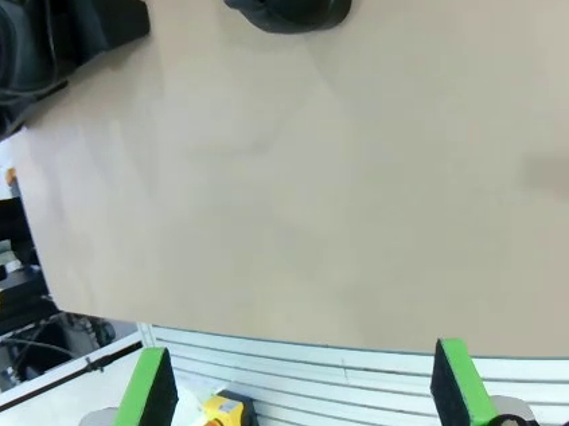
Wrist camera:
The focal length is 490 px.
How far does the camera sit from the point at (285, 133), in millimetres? approx. 434 mm
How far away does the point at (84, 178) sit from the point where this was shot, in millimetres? approx. 700 mm
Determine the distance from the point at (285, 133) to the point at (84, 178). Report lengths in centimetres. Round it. approx. 40 cm
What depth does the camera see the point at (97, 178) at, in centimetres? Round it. approx. 67 cm
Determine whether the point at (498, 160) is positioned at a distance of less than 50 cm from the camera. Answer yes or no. yes
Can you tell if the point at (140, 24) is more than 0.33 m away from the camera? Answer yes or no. yes
